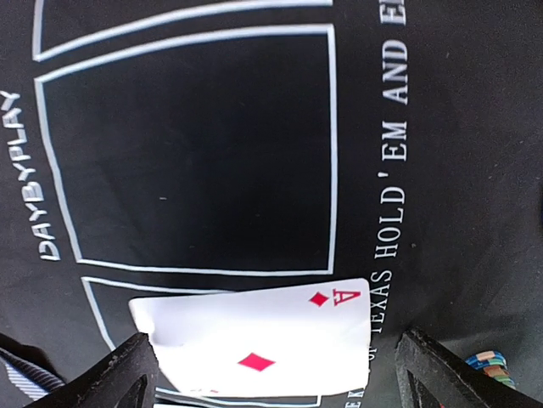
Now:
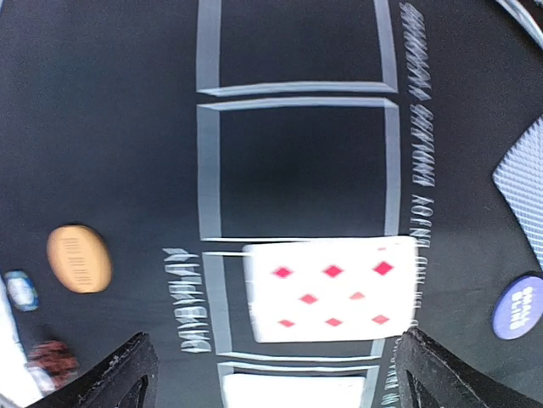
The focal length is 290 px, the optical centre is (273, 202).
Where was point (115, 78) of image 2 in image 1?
out of view
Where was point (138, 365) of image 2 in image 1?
on the gripper
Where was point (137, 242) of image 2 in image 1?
out of view
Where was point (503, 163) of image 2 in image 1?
out of view
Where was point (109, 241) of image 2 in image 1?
out of view
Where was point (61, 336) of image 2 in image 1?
out of view
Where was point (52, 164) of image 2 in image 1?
out of view
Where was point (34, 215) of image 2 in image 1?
out of view
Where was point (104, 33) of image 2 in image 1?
out of view
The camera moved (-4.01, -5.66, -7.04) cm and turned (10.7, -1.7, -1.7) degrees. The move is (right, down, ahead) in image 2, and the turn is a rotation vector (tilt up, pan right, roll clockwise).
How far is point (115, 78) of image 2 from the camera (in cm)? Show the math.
In image 1: out of view, so can't triangulate
Depth by eye ≈ 14.3 cm
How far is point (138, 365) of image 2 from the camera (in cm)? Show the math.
In image 1: it moves with the camera, so can't triangulate
Depth by eye ≈ 8.2 cm
